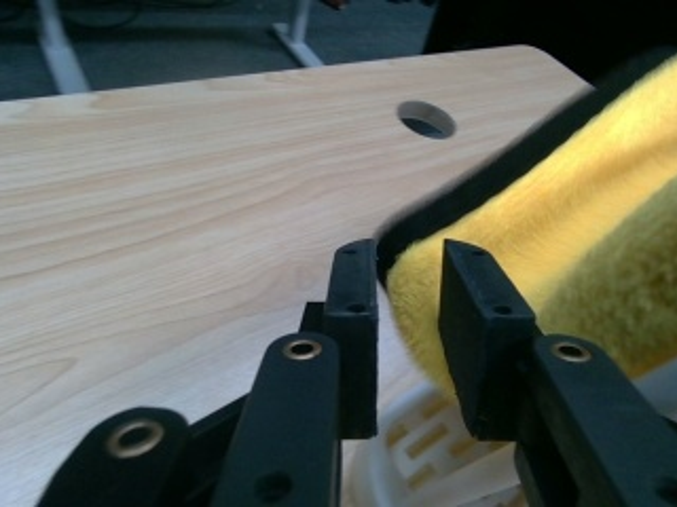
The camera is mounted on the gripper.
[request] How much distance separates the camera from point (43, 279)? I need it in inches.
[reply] Roughly 8.0in.
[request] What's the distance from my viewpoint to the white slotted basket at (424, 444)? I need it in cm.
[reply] Maybe 18.0cm.
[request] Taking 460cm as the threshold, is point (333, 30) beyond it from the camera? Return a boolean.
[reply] false
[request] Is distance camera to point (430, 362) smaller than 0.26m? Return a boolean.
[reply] true
